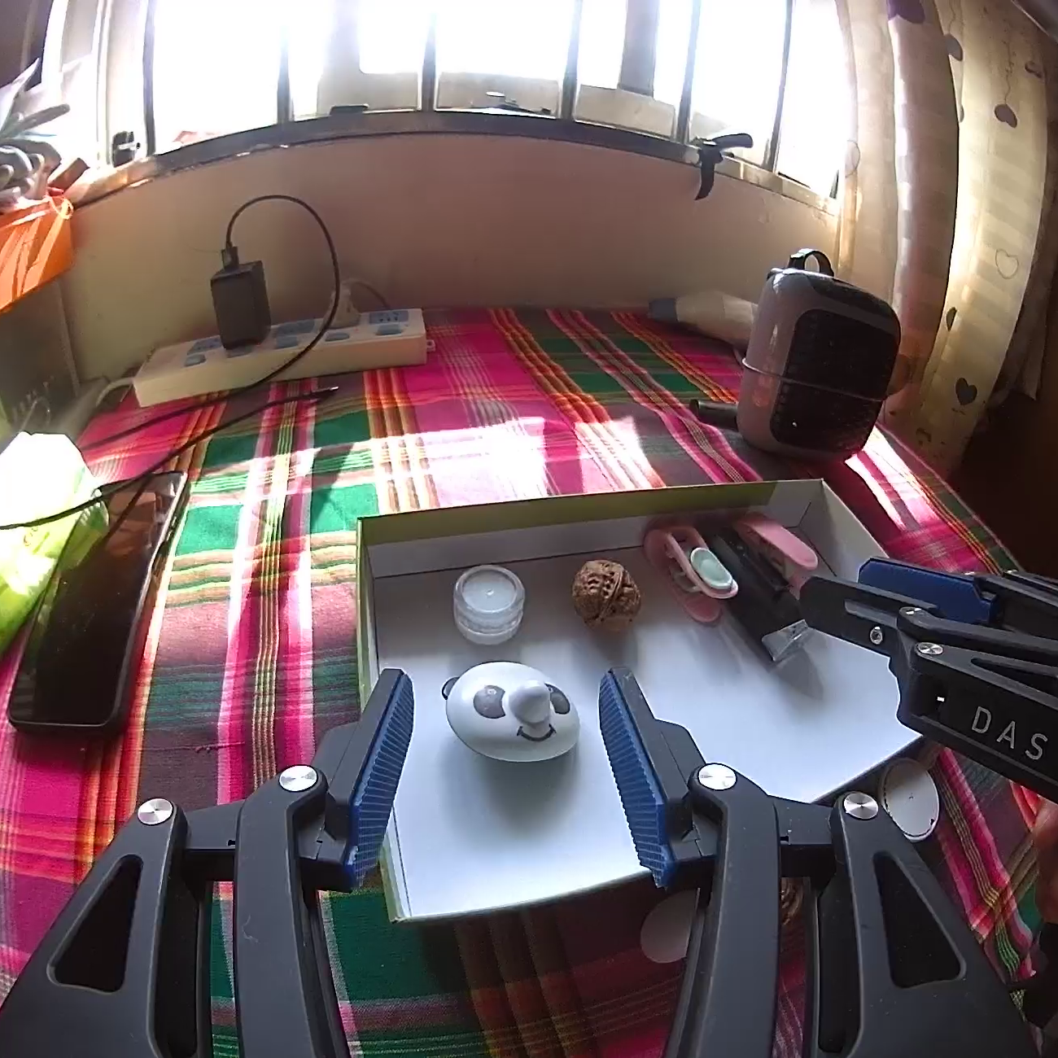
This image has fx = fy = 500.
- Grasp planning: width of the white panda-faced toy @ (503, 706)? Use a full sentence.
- Side to side, the width of the white panda-faced toy @ (503, 706) is about 4.1cm.
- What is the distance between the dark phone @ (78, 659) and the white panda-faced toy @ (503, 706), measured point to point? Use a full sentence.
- The real-world distance between the dark phone @ (78, 659) and the white panda-faced toy @ (503, 706) is approximately 19.8cm.
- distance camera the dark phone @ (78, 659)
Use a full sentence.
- The camera is separated from the dark phone @ (78, 659) by 16.6cm.
